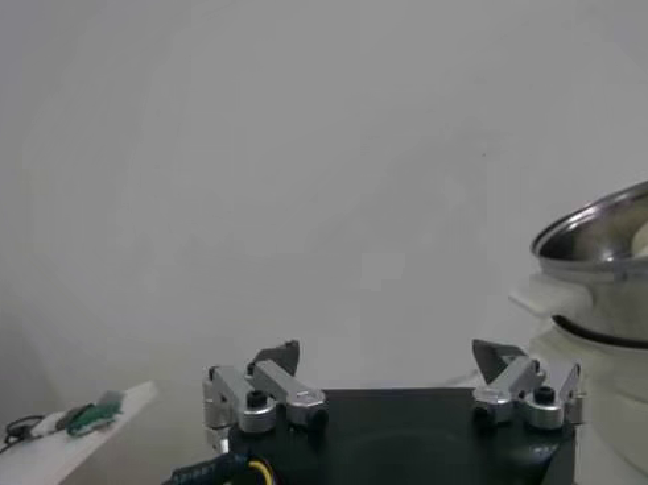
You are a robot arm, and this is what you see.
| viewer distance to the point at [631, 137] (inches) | 24.5 |
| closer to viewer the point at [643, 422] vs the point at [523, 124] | point at [643, 422] |
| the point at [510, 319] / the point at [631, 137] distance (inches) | 13.3 |
